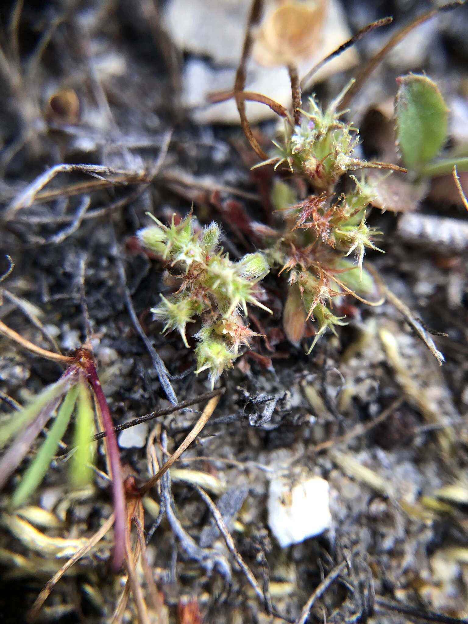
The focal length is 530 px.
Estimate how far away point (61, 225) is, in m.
0.05
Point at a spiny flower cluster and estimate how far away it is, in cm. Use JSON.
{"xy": [320, 221], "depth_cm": 3.8}
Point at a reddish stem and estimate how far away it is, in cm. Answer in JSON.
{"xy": [113, 459], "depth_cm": 3.5}
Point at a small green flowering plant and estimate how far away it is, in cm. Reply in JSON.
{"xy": [207, 291], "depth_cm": 3.8}
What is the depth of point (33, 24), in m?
0.05
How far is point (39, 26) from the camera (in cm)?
5.2
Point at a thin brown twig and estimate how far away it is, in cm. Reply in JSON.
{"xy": [69, 168], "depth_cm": 4.0}
